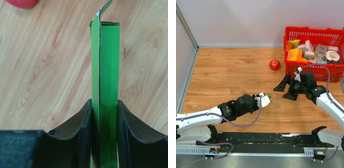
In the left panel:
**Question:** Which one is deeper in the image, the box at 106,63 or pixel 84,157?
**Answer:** The box at 106,63

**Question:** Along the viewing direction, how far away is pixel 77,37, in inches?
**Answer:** 12.6 in

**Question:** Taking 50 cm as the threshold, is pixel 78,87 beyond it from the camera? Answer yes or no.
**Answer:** No

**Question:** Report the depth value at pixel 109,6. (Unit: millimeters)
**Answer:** 291 mm

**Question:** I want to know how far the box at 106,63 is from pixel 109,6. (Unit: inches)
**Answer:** 8.7 in

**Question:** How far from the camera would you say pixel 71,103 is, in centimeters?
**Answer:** 30.6 cm

